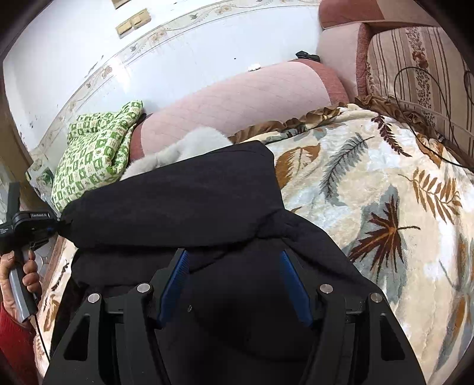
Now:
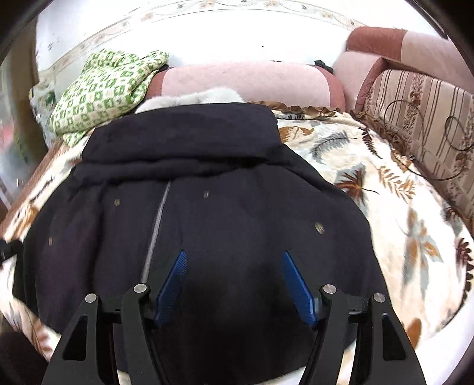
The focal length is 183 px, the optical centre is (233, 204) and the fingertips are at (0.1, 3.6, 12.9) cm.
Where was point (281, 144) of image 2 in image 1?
[277, 208]
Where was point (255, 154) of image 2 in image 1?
[245, 235]
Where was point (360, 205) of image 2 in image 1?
[397, 264]
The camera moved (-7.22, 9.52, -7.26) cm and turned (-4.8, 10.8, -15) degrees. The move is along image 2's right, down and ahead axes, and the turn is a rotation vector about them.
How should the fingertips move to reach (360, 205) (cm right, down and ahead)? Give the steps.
In image 1: (397, 264)
Lens distortion: too large to triangulate
Depth by eye ≈ 24.7 cm
Right of the camera ≈ 20.9 cm
Down from the camera ≈ 0.1 cm
From the fingertips = (right, down, depth) - fingertips = (20.9, 0.1, 24.7) - (0.1, 3.6, 12.9) = (20.8, -3.5, 11.8) cm
If I closed now, would that point be between the fingertips? no
